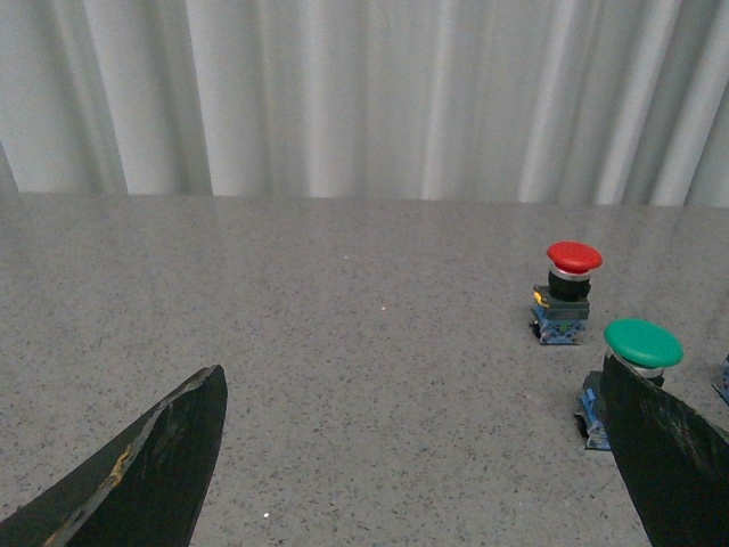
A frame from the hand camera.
the depth at the point at <519, 140>?
=> The estimated depth of the point at <519, 140> from the camera is 629 millimetres.
Compared with the point at <194, 305>, is the point at <481, 429> farther from the camera? True or false?
=> False
The point at <456, 342> and the point at <412, 90>: which of them is farther from the lens?
=> Measured from the camera, the farther of the point at <456, 342> and the point at <412, 90> is the point at <412, 90>.
How far off is the point at <183, 177> from whoever took this picture?
=> The point at <183, 177> sits 693 millimetres from the camera.
From where this photo was taken, how far away is the point at <109, 106>?
=> Looking through the camera, the point at <109, 106> is about 612 millimetres away.
If you stretched a string from the point at <412, 90> straight to the point at <194, 305>, how long would it be?
=> The segment joining the point at <412, 90> and the point at <194, 305> has a length of 402 millimetres.
what is distance between the point at <481, 429> and the point at <456, 342>
=> Straight-line distance, the point at <481, 429> to the point at <456, 342>: 90 millimetres.
Measure the straight-line distance from the point at <183, 177> to the point at <519, 140>.
=> Straight-line distance, the point at <183, 177> to the point at <519, 140>: 498 millimetres.
